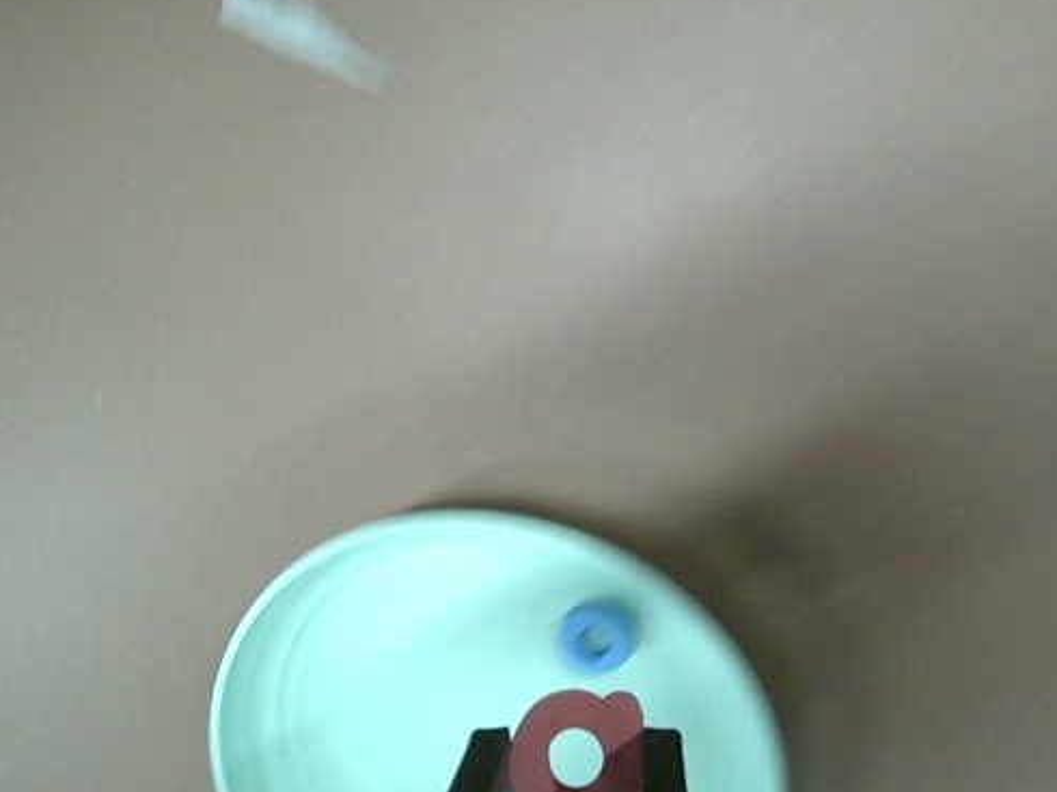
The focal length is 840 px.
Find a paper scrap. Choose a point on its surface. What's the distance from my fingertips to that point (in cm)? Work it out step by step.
Where the fingertips would meet: pixel (573, 776), depth ≈ 16.4 cm
Paper scrap: pixel (303, 35), depth ≈ 25.1 cm
Forward = object depth - fingertip depth = 25.1 - 16.4 = 8.7 cm
Right of the fingertips ≈ -8.7 cm
Down from the fingertips ≈ -19.1 cm
Total distance = sqrt(forward^2 + right^2 + down^2) = sqrt(8.7^2 + (-8.7)^2 + (-19.1)^2) = 22.7 cm
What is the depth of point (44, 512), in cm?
30.4
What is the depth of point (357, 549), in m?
0.267
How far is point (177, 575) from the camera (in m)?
0.304
